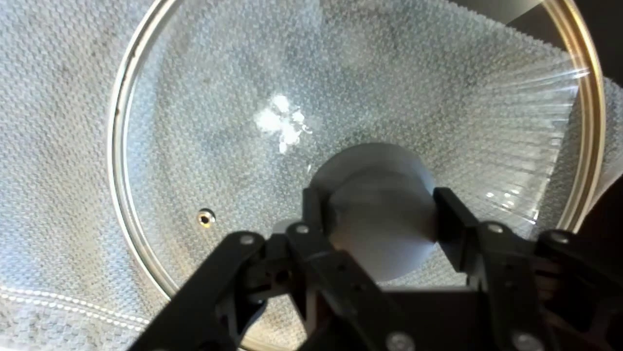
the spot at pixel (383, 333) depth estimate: 7.1 cm
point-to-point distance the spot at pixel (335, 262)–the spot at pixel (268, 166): 14.5 cm
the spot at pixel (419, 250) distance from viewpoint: 15.3 cm
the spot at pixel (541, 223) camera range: 23.6 cm
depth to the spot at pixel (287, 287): 12.0 cm
